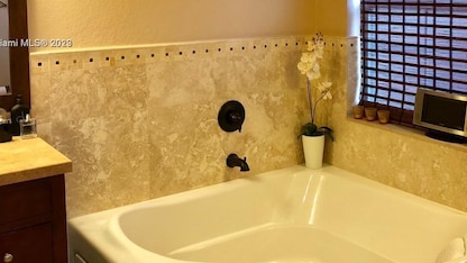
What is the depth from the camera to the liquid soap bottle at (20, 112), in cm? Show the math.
Edges: (19, 94), (15, 135)
Physical span across the view ~ 17.0 cm
Span in pixels = sqrt((19 - 15)**2 + (135 - 94)**2) = 41 px
Focal length ~ 600 px
Depth = focal length * physical span / span in pixels = 600 * 17.0 / 41 = 248.8 cm
